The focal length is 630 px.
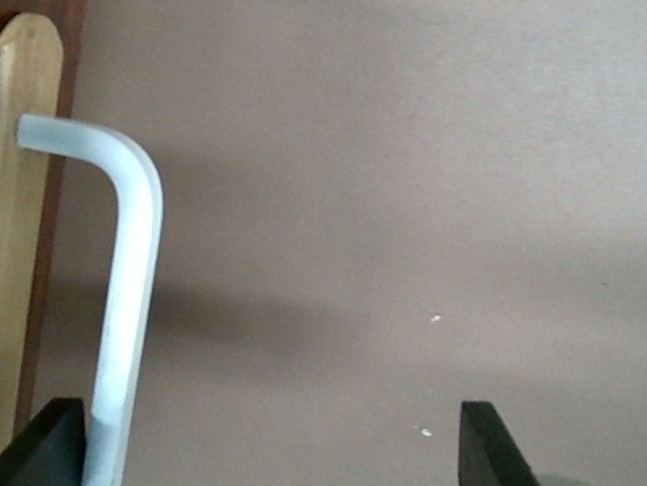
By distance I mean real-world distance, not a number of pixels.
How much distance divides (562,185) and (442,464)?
0.14 m

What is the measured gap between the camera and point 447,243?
28.4cm

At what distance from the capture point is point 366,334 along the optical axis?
0.961 ft

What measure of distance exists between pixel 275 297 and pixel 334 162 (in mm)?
67

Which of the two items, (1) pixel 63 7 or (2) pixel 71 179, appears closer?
(1) pixel 63 7

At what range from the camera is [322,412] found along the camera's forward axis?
11.82 inches

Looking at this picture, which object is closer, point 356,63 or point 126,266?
point 126,266

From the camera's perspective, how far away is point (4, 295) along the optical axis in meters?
0.15

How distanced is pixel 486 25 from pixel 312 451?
0.21 meters

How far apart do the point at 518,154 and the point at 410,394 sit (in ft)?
0.40

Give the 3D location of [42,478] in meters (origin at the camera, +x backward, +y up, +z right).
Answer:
(-0.128, -0.047, -0.056)

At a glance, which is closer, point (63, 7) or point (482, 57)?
point (63, 7)

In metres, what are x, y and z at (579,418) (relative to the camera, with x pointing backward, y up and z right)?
(-0.297, -0.081, 0.119)

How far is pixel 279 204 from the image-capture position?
283mm

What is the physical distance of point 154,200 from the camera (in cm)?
13.8

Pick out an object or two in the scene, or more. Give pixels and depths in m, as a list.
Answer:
- handle bar [123,319]: 0.140 m

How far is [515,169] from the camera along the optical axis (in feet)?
0.91

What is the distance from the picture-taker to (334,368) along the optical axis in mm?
296
